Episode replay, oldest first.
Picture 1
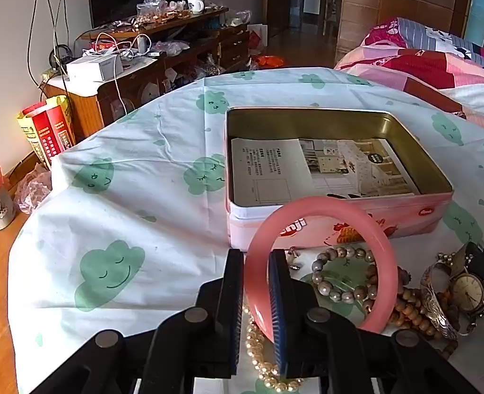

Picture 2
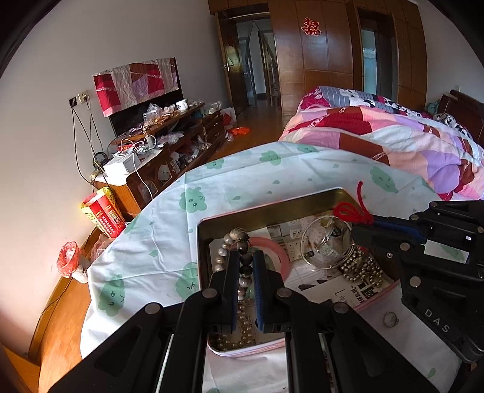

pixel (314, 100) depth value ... 110 cm
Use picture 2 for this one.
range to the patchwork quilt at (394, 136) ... 51 cm
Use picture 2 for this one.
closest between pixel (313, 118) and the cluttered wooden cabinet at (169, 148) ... pixel (313, 118)
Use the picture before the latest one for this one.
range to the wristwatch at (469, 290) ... 16 cm
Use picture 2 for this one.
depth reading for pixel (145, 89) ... 115 cm
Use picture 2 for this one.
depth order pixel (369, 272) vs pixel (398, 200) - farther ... pixel (398, 200)
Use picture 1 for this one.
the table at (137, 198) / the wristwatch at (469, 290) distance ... 29 cm
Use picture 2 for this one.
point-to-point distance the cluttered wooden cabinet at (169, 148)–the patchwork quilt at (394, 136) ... 137 cm
